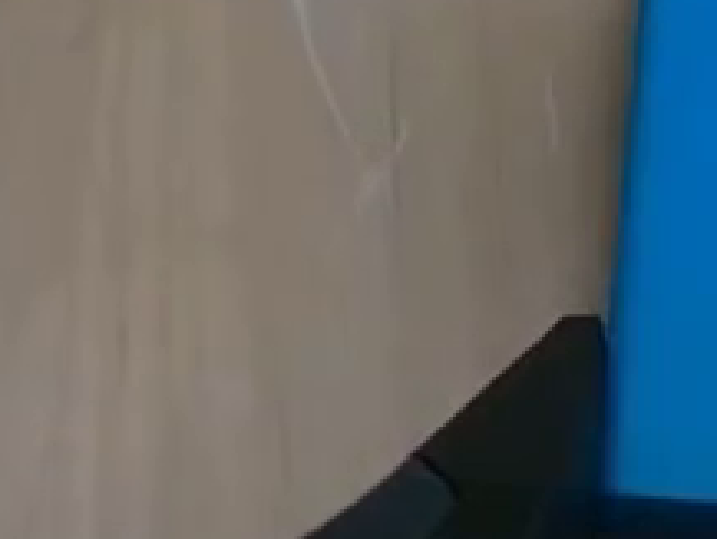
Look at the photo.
Query: Now find how far the spot at (345, 226) is from the spot at (401, 51). I need it in inches. No need to be exact.
Result: 1
Query: Please tell me the depth of the spot at (147, 229) as seen from the camera. I need it in inches. No need to be exact.
Result: 5
Query: Between the spot at (375, 345) and the spot at (451, 166), what's the distance? I need it in inches. No need to be exact.
Result: 1
Query: What's the camera depth reading for the spot at (153, 408)? I need it in inches. No need to be exact.
Result: 5
Query: Range to the spot at (28, 438)? I need it in inches. No need to be exact.
Result: 5
Query: How far does the spot at (345, 226) lie from the point of view of this shot? I need it in inches. No need to be exact.
Result: 5
Query: What's the camera's distance to the spot at (375, 345)? I need it in inches. No need to be exact.
Result: 5
